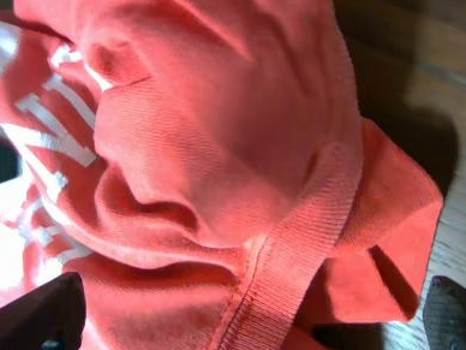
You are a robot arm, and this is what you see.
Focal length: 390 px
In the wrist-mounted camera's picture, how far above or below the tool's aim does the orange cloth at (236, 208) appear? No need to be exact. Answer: 2 cm up
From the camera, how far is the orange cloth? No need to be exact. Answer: 10 cm
